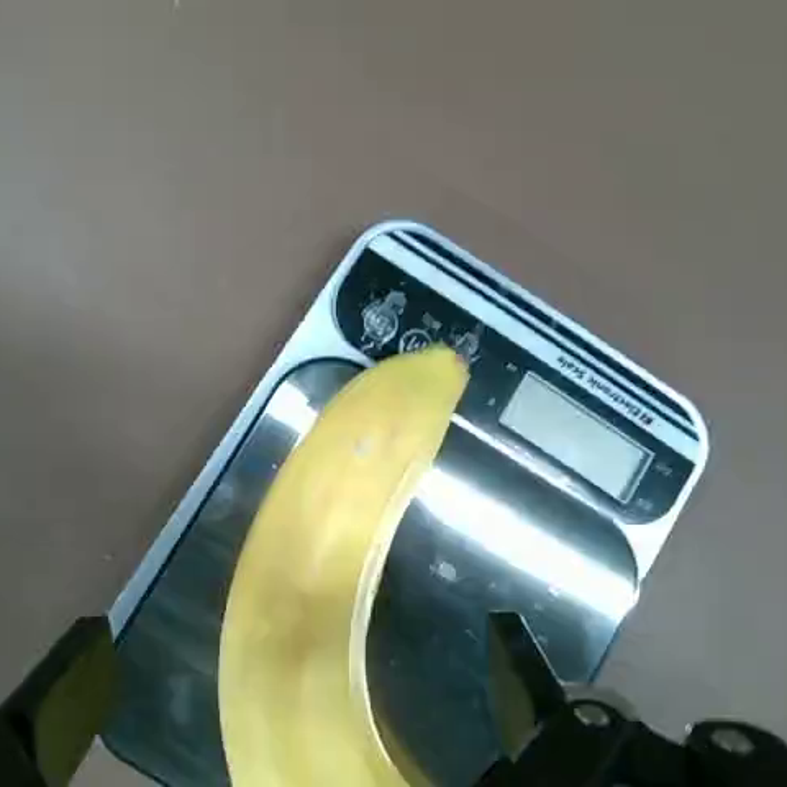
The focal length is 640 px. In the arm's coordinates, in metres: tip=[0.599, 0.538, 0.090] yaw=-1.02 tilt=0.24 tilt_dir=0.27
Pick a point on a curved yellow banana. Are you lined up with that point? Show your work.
Curved yellow banana: at (299, 728)
Spot straight below the gripper: (304, 609)
Error right in the image: about -0.002 m
Error up in the image: about -0.029 m
Image right, in the arm's axes = (cos(yaw), sin(yaw)) = (cos(-1.02), sin(-1.02)) = (0.523, -0.852)
Image up, in the arm's axes = (-sin(yaw), cos(yaw)) = (0.852, 0.523)
Move = error right * image right + error up * image up = -0.002 * (0.523, -0.852) + (-0.029) * (0.852, 0.523) = (-0.026, -0.013) m
Target = tip + move = (0.599, 0.538) + (-0.026, -0.013) = (0.573, 0.525) m
Length of the move = sqrt((-0.026)^2 + (-0.013)^2) = 0.029 m
Lined up (within 0.02 m)? 0.029 >= 0.02, so no
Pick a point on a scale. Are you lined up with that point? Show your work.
Scale: at (551, 499)
Spot straight below the gripper: (304, 609)
Error right in the image: about 0.083 m
Error up in the image: about 0.026 m
Image right, in the arm's axes = (cos(yaw), sin(yaw)) = (cos(-1.02), sin(-1.02)) = (0.523, -0.852)
Image up, in the arm's axes = (-sin(yaw), cos(yaw)) = (0.852, 0.523)
Move = error right * image right + error up * image up = 0.083 * (0.523, -0.852) + 0.026 * (0.852, 0.523) = (0.066, -0.057) m
Target = tip + move = (0.599, 0.538) + (0.066, -0.057) = (0.665, 0.481) m
Length of the move = sqrt(0.066^2 + (-0.057)^2) = 0.087 m
Lined up (within 0.02 m)? 0.087 >= 0.02, so no
